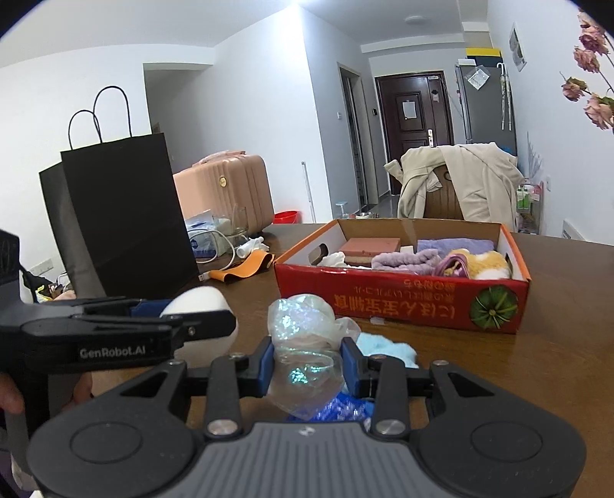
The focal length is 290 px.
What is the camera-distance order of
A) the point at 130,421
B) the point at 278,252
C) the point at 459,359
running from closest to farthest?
the point at 130,421 → the point at 459,359 → the point at 278,252

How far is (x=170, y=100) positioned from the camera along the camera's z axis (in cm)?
325.1

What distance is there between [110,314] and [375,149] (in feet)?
14.526

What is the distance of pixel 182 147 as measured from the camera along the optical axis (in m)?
3.560

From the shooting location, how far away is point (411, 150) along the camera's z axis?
105.3cm

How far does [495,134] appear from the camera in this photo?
6.880 feet

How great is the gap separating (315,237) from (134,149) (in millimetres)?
374

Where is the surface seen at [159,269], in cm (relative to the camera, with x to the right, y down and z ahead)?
(-28.0, -1.4, 48.7)

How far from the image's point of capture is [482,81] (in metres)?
1.881

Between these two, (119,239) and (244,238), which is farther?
(244,238)

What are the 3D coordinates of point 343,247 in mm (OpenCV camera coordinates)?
(62, -52, 505)

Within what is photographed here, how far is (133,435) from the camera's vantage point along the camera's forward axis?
4.6 cm

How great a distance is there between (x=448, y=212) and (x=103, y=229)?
1.126 metres

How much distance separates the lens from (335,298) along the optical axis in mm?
358

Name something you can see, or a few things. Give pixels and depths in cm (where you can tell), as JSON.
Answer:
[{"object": "light blue fluffy cloth", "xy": [388, 351]}, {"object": "crumpled shiny plastic bag", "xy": [302, 344], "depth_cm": 12.4}]

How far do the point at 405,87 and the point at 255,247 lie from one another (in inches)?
177.23

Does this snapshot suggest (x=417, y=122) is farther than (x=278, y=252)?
Yes

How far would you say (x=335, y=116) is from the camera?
2854 millimetres
